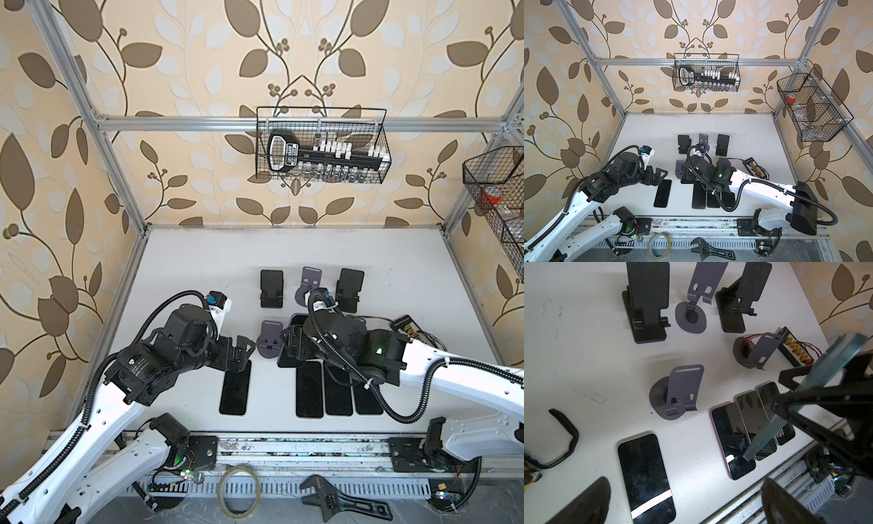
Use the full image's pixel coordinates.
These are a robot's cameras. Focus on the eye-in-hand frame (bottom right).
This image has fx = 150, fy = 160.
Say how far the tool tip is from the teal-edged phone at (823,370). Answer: approx. 5.0in
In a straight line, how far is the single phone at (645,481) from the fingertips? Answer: approx. 8.0in
